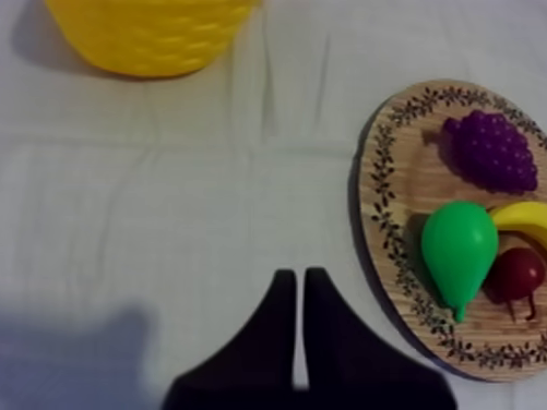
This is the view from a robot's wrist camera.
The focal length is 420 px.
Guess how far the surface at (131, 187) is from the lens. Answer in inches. 12.8
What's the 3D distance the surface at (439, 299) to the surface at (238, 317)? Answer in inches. 6.8
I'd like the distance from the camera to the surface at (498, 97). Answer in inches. 18.0
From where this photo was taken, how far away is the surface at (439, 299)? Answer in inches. 13.3
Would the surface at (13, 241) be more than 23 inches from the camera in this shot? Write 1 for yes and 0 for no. 0
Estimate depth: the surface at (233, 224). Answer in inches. 13.1
